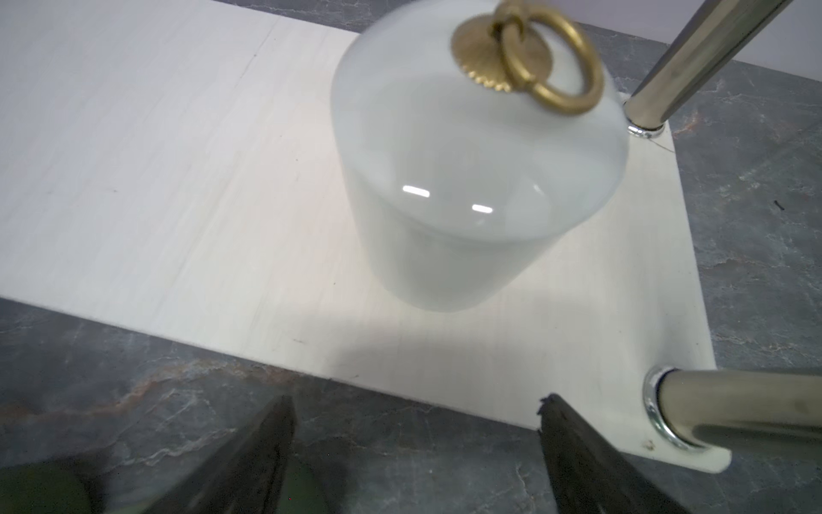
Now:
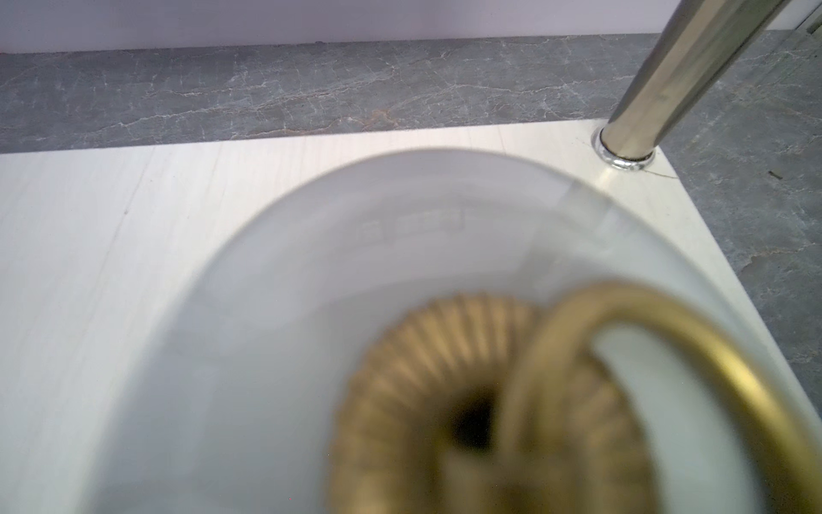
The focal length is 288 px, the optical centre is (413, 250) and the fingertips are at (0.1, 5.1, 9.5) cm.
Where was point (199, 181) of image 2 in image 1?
[309, 49]
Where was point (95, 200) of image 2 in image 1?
[235, 41]
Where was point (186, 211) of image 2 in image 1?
[298, 66]
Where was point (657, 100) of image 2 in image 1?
[672, 77]
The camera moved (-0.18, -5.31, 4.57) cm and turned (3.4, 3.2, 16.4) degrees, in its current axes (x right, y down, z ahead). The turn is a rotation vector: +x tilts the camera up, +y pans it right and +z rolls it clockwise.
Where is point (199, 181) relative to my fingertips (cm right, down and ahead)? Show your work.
Same point in image 1: (309, 49)
Lens distortion: small, but non-square pixels can throw off triangulation
Depth ≈ 14.2 cm
Right of the camera ≈ -10.6 cm
Down from the camera ≈ -3.1 cm
Offset = (right, down, depth) - fingertips = (-10.6, -3.1, 14.2) - (0.1, 5.1, 9.5) = (-10.7, -8.2, 4.7) cm
Between the fingers? no
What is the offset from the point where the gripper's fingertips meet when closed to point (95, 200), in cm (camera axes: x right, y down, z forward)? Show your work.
Same point in image 1: (235, 41)
Lens distortion: small, but non-square pixels can throw off triangulation
Depth ≈ 13.7 cm
Right of the camera ≈ -15.2 cm
Down from the camera ≈ -2.2 cm
Offset = (right, down, depth) - fingertips = (-15.2, -2.2, 13.7) - (0.1, 5.1, 9.5) = (-15.3, -7.3, 4.2) cm
Between the fingers? no
